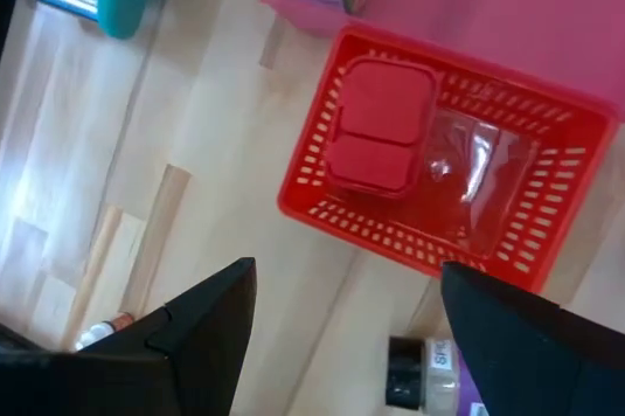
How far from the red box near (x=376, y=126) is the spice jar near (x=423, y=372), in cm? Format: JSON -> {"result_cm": 15.0}
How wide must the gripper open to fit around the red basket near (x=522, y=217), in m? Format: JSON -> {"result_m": 0.149}
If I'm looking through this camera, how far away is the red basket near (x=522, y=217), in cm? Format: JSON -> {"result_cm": 23.2}
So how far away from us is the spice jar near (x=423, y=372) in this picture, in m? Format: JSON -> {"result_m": 0.228}
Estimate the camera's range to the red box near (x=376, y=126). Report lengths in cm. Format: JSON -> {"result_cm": 18.3}
